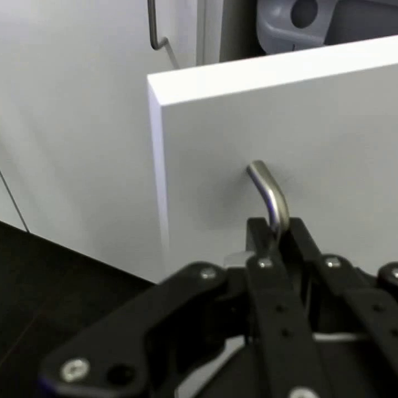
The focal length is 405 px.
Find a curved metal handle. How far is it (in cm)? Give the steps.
Location: (267, 188)
Opposite edges: (255, 160), (285, 232)
Apparent size = sqrt((285 - 255)**2 + (232 - 160)**2) = 78 px
Physical size ~ 2.9 cm
Depth = focal length * physical size / apparent size = 405 * 2.9 / 78 = 15.1 cm
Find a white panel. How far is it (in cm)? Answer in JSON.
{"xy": [340, 155], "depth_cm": 16.0}
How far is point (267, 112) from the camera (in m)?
0.137
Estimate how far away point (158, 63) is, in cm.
49.5
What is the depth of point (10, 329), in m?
1.021
